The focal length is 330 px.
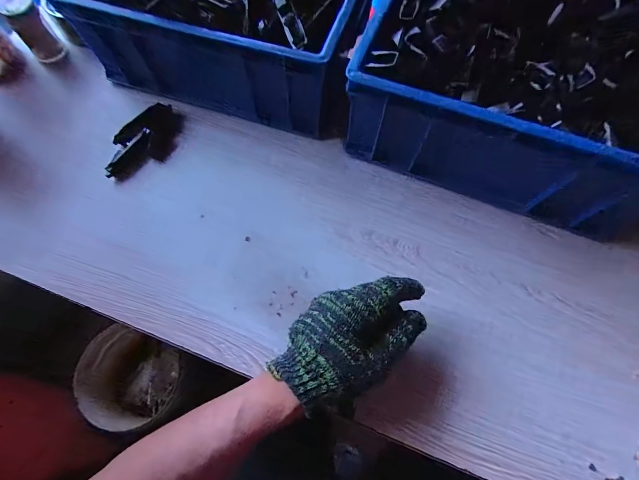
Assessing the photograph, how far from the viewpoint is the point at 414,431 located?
1.097 ft

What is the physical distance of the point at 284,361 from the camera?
1.006 ft

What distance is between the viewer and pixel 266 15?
1.157 ft

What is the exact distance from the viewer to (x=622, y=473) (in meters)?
0.319

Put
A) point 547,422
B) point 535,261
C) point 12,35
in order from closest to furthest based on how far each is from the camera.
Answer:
1. point 547,422
2. point 535,261
3. point 12,35

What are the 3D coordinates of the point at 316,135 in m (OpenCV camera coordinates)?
(-0.004, -0.137, 0.441)

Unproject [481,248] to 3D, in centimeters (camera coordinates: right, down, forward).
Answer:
(18.9, 1.0, 39.7)

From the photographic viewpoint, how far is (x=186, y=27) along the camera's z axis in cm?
36.4

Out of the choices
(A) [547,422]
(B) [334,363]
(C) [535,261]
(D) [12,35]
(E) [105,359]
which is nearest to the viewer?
(B) [334,363]

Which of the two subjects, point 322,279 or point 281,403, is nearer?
point 281,403

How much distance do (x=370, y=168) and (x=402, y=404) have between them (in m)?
0.273

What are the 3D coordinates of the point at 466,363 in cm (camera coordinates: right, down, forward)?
(15.3, 12.9, 35.3)

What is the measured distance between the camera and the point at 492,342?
360 millimetres

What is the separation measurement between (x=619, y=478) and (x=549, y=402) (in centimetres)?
8.0

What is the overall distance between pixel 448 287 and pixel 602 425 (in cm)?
18.8

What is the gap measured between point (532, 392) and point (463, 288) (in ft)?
0.389

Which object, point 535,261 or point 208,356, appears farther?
point 535,261

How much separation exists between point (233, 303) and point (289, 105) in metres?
0.252

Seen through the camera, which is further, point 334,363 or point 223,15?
point 223,15

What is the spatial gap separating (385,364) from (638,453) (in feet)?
0.880

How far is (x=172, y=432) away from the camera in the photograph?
302 millimetres

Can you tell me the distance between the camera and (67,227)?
75.8 centimetres

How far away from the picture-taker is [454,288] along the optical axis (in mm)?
384
